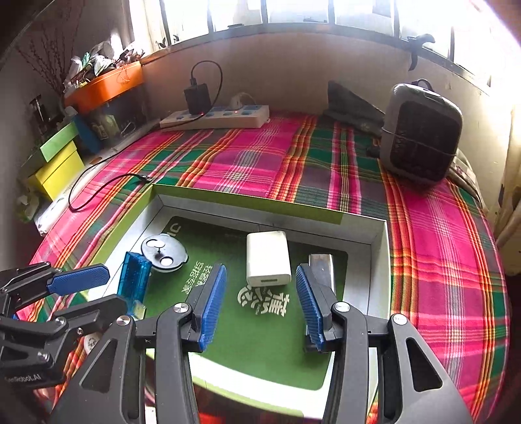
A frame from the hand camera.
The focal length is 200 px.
Query: Does the white charger block at pixel (268, 267) measure wider than 80 millimetres across?
Result: No.
Query: Estimate how far from the lens the white power strip at pixel (252, 115) is. [millimeters] A rough figure will do.
Result: 345 millimetres.
